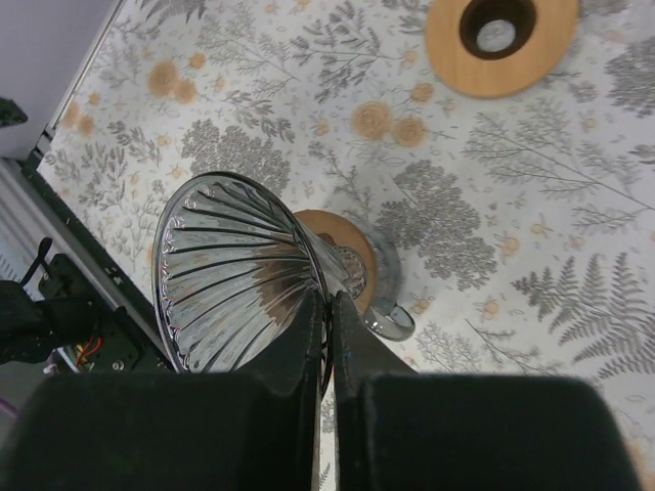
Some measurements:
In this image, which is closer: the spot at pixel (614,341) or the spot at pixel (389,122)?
spot at pixel (614,341)

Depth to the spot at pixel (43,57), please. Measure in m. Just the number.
0.567

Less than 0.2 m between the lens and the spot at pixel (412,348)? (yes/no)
No

